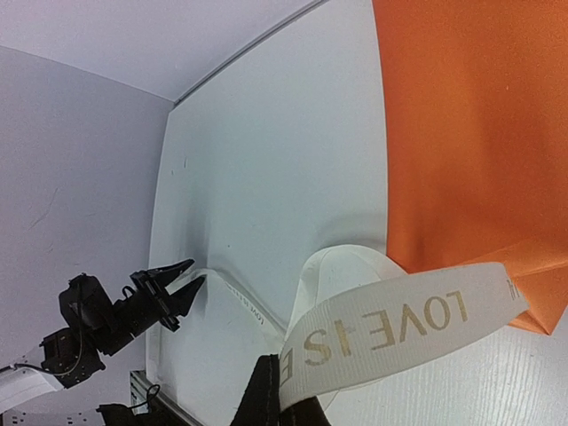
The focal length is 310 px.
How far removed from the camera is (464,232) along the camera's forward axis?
0.20 metres

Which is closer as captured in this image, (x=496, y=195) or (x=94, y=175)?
(x=496, y=195)

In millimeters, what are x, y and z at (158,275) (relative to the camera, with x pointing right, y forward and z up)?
(-177, 426, -92)

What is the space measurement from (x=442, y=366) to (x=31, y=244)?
757 mm

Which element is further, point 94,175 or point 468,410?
point 94,175

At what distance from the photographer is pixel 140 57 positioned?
612 millimetres

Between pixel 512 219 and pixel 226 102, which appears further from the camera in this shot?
pixel 226 102

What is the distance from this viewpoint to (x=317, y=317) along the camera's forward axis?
88mm

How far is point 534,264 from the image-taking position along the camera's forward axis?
15.4 cm

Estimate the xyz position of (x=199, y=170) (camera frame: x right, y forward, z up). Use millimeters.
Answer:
(-153, 583, 83)

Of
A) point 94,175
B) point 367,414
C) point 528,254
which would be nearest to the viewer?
point 528,254

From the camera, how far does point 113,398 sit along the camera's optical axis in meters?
0.60

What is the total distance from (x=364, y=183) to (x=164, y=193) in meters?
0.52

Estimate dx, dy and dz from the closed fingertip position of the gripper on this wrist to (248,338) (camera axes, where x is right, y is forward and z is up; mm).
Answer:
(-43, 307, -123)

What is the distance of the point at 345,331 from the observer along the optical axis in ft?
0.26

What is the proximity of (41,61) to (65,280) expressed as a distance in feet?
1.80

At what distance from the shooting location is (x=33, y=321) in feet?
1.64

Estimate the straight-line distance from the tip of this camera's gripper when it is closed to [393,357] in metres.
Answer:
0.04

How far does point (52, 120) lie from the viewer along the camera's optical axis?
0.58m

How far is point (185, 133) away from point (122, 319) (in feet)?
1.45

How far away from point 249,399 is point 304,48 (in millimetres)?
463

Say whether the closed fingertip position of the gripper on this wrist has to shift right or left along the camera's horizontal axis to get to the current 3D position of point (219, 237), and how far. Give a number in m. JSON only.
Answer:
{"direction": "left", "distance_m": 0.096}

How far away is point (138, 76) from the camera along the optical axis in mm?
695

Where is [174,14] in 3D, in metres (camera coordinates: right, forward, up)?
(-0.200, 0.486, 0.387)

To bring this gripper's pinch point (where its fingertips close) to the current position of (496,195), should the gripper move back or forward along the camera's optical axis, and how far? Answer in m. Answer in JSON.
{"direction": "forward", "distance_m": 0.088}

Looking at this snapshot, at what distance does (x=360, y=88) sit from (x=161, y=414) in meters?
0.68

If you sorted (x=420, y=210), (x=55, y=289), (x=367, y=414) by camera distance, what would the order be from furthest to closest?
1. (x=55, y=289)
2. (x=367, y=414)
3. (x=420, y=210)
